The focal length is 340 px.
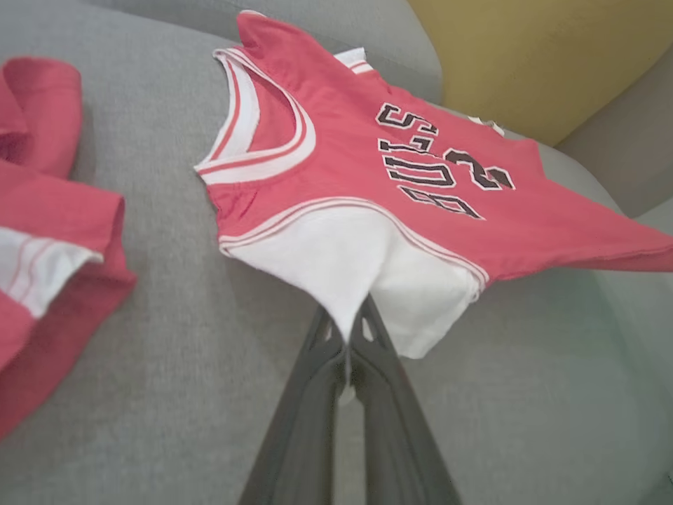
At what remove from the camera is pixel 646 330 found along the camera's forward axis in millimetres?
388

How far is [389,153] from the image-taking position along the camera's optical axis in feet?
0.939

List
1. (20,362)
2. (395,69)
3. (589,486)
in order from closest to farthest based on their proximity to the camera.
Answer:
1. (20,362)
2. (589,486)
3. (395,69)

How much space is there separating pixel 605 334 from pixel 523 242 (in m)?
0.194

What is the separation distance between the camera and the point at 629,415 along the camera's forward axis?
30.0cm

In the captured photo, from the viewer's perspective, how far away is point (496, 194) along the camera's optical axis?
297mm

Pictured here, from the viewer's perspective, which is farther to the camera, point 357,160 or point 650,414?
point 650,414

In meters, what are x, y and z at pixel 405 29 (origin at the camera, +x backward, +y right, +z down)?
(-0.595, 0.119, -0.384)

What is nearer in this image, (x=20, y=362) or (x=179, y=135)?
(x=20, y=362)

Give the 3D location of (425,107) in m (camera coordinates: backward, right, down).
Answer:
(-0.385, 0.100, -0.162)

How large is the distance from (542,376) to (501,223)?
0.125 metres

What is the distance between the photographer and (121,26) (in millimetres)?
260

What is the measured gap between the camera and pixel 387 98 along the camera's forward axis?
335 millimetres

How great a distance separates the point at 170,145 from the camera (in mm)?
211

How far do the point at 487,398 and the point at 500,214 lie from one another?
0.140m

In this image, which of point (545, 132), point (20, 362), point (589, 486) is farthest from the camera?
point (545, 132)

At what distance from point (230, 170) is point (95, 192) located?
0.084 meters

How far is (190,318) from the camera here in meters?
0.165

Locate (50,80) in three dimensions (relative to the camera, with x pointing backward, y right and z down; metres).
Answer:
(-0.172, -0.144, -0.087)

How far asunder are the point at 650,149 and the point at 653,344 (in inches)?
18.96

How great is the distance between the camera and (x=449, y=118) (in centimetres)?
39.1

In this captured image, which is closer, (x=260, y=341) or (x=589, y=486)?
(x=260, y=341)

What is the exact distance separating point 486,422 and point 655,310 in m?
0.396
